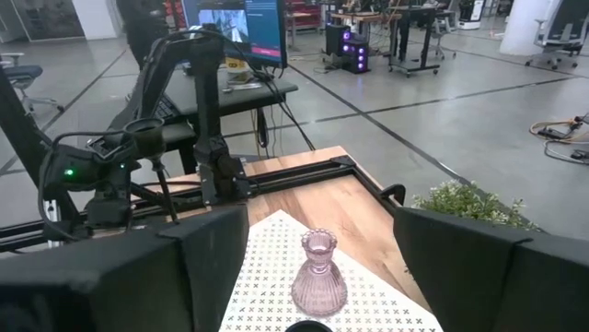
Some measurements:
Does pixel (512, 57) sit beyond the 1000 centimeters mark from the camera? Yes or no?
no
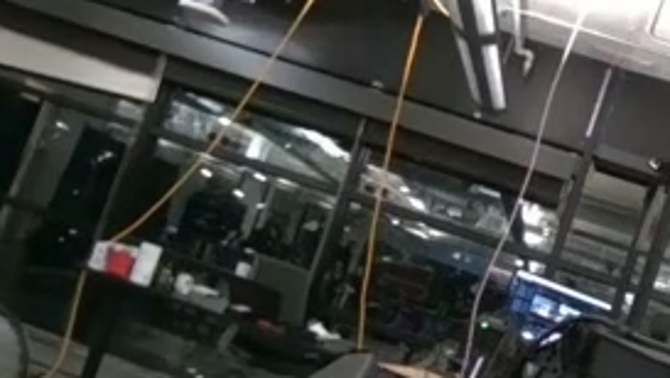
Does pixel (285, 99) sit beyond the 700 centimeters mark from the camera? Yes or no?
no
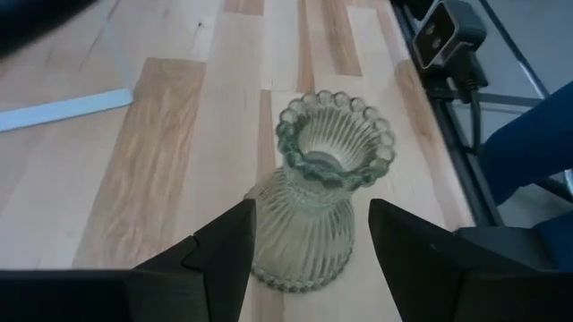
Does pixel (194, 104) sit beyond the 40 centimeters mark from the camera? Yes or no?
no
